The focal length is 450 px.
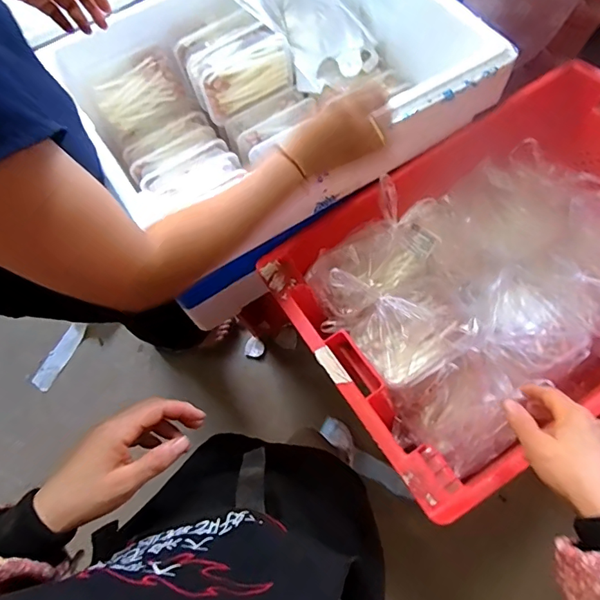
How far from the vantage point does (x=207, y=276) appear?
655mm

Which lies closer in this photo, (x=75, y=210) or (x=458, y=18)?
(x=75, y=210)

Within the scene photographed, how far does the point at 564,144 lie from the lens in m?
0.75

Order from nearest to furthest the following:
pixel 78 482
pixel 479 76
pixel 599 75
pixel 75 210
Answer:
1. pixel 75 210
2. pixel 78 482
3. pixel 479 76
4. pixel 599 75

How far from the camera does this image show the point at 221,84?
2.474ft

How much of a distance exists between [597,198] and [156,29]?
0.77 m

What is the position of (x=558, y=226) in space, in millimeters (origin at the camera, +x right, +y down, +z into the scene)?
(418, -118, 717)

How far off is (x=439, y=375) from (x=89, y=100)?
0.72 metres

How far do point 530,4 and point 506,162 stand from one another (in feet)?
0.78

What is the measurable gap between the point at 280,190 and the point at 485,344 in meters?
0.38

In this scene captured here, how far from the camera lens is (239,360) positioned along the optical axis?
1410 millimetres

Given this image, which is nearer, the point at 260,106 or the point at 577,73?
the point at 577,73

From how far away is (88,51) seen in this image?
0.72 m

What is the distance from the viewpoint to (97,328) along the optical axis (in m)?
1.42

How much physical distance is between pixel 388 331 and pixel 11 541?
18.17 inches

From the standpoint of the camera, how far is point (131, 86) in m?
0.77

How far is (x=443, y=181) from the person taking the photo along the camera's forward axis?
844 mm

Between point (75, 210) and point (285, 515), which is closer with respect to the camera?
point (75, 210)

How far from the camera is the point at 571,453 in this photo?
1.139 feet

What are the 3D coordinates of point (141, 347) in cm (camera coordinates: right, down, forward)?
(-49.2, 14.9, 141.8)

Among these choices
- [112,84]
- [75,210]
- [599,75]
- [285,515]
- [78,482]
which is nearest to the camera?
[75,210]

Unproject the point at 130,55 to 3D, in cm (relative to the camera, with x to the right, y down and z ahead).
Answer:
(-28.1, -40.7, 75.8)

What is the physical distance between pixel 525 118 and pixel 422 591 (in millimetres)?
1219
